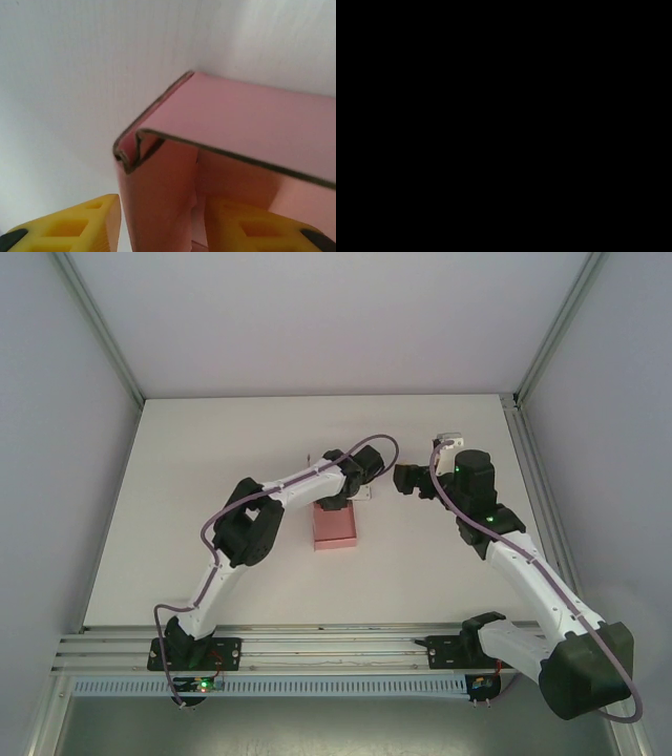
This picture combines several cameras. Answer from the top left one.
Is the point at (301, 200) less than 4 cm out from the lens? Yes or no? no
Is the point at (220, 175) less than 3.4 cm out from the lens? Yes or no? no
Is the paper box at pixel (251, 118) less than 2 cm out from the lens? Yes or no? no
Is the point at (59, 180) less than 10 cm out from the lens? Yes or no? no
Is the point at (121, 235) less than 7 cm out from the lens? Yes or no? no
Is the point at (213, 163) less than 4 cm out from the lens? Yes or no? no
